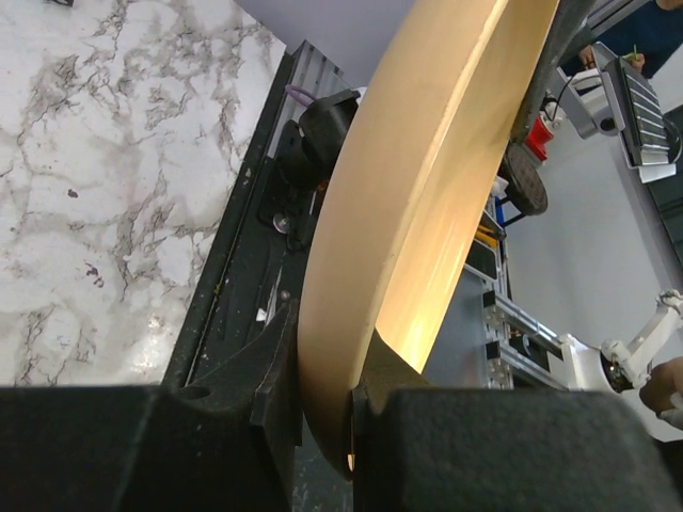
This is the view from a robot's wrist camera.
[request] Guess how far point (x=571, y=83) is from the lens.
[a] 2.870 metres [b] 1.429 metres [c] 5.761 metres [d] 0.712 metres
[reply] d
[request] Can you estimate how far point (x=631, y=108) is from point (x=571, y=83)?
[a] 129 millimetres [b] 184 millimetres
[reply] b
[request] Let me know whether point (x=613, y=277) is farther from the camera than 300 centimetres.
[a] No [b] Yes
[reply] a
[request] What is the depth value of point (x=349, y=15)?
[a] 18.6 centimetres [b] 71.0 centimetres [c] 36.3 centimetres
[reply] b
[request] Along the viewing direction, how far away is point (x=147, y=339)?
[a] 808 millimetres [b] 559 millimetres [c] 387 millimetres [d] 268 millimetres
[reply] c
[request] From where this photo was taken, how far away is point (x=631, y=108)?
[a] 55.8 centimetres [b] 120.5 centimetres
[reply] a
